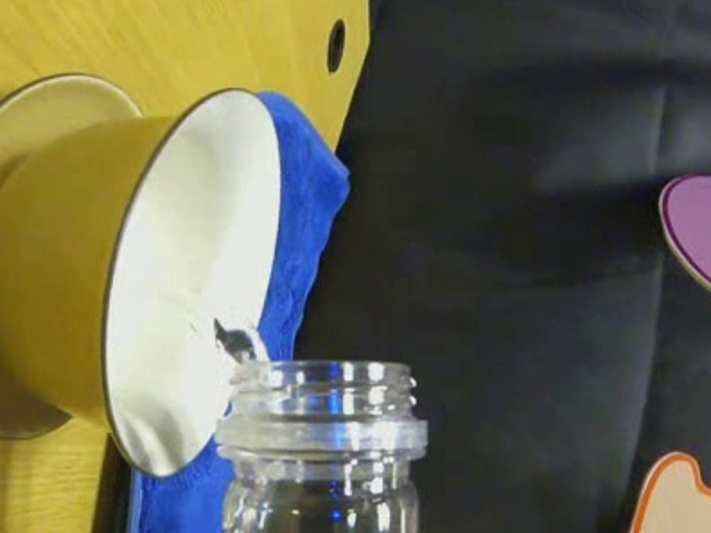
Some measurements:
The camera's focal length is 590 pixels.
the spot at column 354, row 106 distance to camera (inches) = 23.0
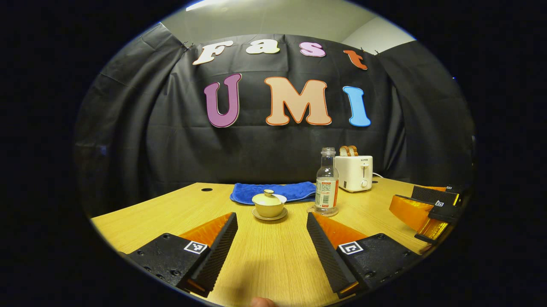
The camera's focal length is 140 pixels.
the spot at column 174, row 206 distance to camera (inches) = 12.9
